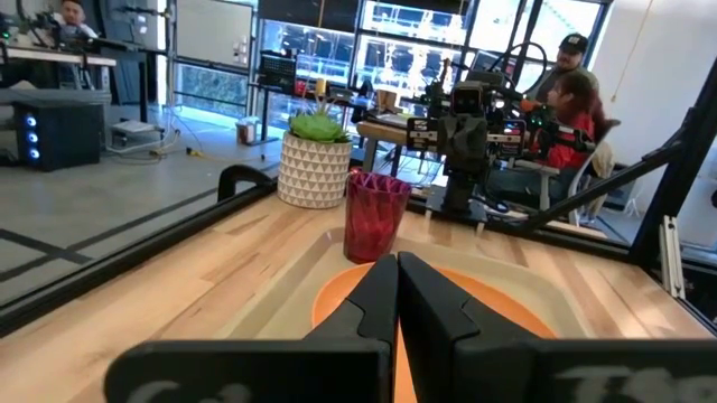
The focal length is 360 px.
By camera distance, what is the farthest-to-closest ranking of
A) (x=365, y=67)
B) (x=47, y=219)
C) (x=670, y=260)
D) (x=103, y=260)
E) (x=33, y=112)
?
(x=365, y=67), (x=33, y=112), (x=47, y=219), (x=670, y=260), (x=103, y=260)

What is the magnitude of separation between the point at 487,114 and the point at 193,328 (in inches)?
20.55

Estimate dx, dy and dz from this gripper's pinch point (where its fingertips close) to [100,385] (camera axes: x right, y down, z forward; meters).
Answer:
(-0.203, 0.114, 0.156)

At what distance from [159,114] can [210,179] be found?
1627mm

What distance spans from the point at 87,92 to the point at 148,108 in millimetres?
778

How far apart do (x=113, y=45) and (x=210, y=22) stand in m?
1.230

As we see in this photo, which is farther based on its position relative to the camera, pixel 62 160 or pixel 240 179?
pixel 62 160

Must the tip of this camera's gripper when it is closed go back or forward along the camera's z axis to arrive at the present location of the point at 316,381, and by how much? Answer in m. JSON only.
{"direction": "back", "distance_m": 0.073}

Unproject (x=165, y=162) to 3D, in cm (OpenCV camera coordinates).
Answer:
(-188.5, -41.2, 345.9)

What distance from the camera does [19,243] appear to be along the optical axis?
6.069 feet

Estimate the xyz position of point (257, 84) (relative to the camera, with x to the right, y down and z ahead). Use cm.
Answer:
(-119.7, -138.7, 413.5)

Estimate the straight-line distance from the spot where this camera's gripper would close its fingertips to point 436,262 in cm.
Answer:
47.2

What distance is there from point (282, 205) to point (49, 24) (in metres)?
3.609

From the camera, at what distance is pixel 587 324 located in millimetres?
469

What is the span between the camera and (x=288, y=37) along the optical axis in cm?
423.4

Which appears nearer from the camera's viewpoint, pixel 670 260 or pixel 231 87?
pixel 670 260

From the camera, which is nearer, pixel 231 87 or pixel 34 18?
pixel 34 18

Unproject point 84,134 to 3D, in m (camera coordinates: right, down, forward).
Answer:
(-2.286, -0.585, 2.960)

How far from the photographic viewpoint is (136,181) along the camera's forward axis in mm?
2891

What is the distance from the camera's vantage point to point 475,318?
0.216 ft

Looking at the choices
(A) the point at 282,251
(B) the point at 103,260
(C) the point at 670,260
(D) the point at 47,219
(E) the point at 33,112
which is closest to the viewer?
(B) the point at 103,260

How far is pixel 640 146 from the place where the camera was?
3649mm

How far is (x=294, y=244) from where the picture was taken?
0.533 m

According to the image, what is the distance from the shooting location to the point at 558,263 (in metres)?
0.643

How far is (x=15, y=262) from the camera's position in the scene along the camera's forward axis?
1.711 meters

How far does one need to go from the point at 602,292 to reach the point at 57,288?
2.291ft

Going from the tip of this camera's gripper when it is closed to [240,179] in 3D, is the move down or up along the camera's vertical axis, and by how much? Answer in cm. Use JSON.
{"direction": "up", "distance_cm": 6.9}
